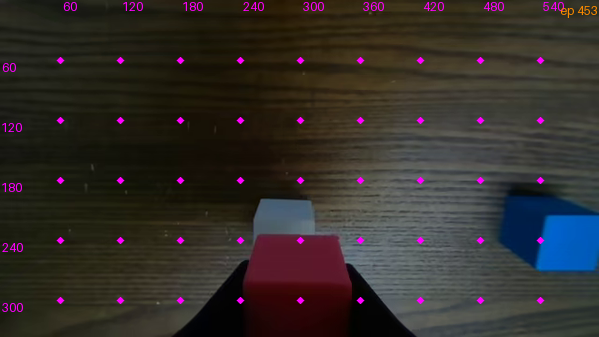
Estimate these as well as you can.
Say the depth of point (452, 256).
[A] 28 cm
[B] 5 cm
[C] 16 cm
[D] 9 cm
[C]
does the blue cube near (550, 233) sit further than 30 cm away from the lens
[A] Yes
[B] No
[B]
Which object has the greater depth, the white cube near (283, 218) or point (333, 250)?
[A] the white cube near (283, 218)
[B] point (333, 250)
[A]
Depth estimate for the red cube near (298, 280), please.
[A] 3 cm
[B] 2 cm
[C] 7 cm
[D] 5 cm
[C]
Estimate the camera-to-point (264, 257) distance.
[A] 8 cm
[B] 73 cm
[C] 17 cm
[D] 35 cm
[A]
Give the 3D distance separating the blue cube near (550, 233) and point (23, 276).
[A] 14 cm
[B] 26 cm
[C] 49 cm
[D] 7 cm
[B]
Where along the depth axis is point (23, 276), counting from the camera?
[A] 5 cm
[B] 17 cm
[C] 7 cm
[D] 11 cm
[B]
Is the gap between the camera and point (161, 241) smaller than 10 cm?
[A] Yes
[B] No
[B]
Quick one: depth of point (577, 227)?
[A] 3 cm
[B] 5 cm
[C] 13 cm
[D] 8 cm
[C]
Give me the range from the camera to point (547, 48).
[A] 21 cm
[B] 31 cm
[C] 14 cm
[C]
